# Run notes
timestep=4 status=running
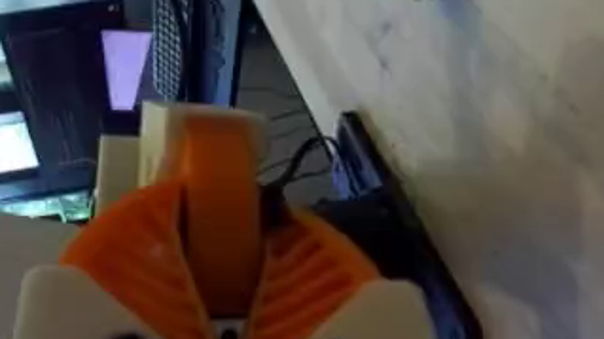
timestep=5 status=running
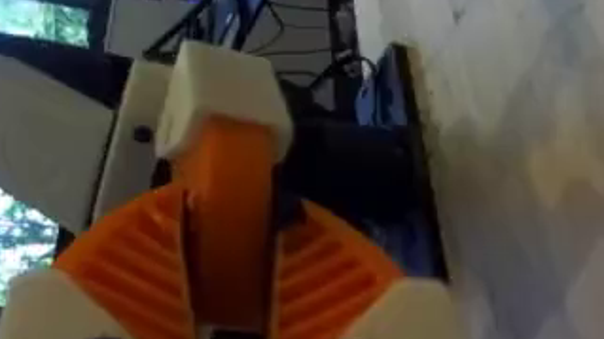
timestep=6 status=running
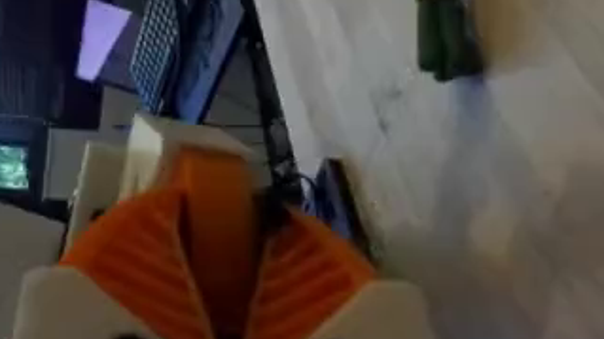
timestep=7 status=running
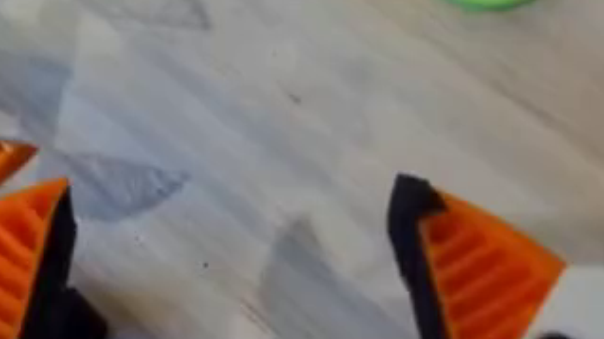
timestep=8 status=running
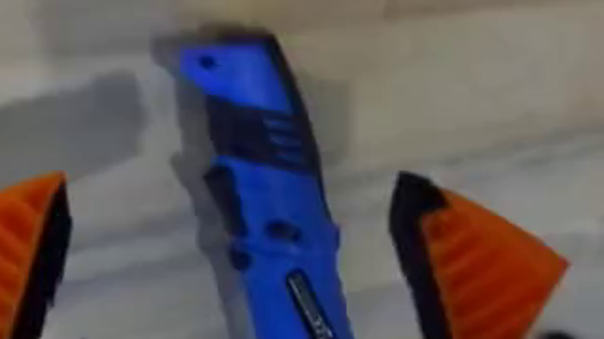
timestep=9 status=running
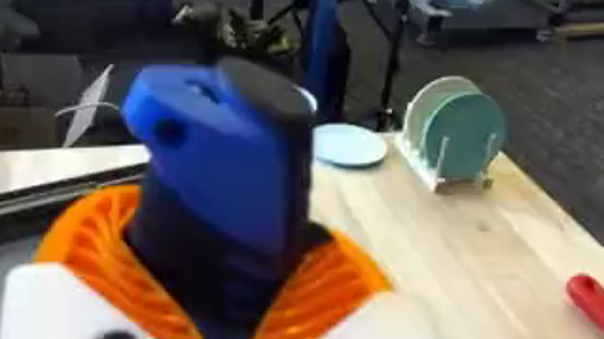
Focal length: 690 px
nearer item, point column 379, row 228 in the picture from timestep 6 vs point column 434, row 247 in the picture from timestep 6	Point column 434, row 247 in the picture from timestep 6.
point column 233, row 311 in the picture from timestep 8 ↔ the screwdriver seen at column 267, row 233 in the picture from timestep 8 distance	66 millimeters.
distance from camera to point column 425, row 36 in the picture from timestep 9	3396 millimeters.
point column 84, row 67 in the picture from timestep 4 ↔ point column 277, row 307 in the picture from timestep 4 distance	1831 millimeters.
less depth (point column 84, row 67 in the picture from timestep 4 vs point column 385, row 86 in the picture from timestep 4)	Point column 385, row 86 in the picture from timestep 4.
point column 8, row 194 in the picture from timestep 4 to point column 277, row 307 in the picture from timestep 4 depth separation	3071 millimeters.
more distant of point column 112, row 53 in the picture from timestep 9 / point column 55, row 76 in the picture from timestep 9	Point column 112, row 53 in the picture from timestep 9.
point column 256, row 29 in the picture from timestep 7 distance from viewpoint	449 millimeters.
